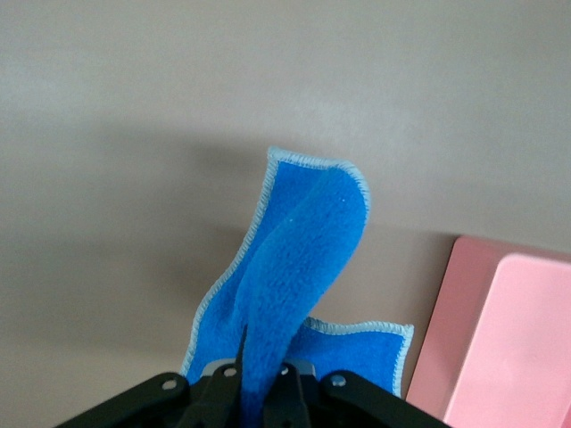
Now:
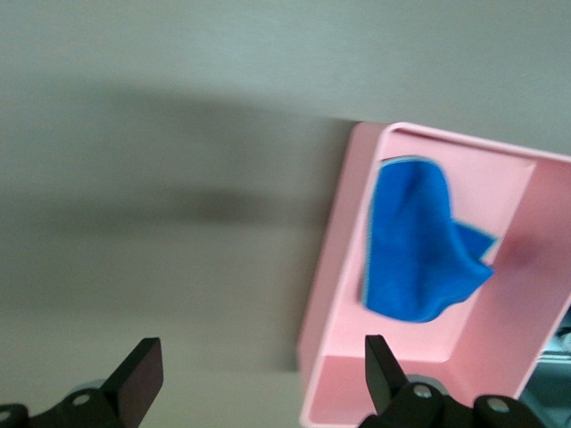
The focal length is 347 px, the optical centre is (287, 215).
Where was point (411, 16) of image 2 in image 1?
[505, 156]
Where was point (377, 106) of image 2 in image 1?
[475, 225]
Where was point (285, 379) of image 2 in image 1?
out of view
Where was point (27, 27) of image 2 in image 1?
[208, 169]
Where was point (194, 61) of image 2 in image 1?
hidden
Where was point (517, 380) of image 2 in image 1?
out of view
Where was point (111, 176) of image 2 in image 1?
hidden
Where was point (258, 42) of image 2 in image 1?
[378, 177]
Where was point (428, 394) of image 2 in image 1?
on the gripper
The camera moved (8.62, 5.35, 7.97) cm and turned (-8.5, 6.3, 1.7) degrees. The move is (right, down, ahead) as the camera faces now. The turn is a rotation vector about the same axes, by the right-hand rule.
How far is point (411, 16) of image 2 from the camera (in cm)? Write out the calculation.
Same point in image 1: (505, 156)
Lens distortion: small
Corrected for the turn = (505, 156) rotated by (8.5, -6.3, -1.7) degrees = (459, 101)
Disparity in y = 101 - 16 = 85 px
Pixels from centre = 101 - 215 = -114 px
Depth = (focal length · move down - pixels from centre · move ahead) / disparity = (347 · 5.35 - (-114) · 7.97) / 85 = (1856.45 - (-908.58)) / 85 = 2765.03 / 85 = 32.5 cm
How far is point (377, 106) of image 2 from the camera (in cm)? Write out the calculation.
Same point in image 1: (475, 225)
Lens distortion: small
Corrected for the turn = (475, 225) rotated by (8.5, -6.3, -1.7) degrees = (429, 169)
Disparity in y = 169 - 106 = 63 px
Pixels from centre = 169 - 215 = -46 px
Depth = (focal length · move down - pixels from centre · move ahead) / disparity = (347 · 5.35 - (-46) · 7.97) / 63 = (1856.45 - (-366.62)) / 63 = 2223.07 / 63 = 35.3 cm
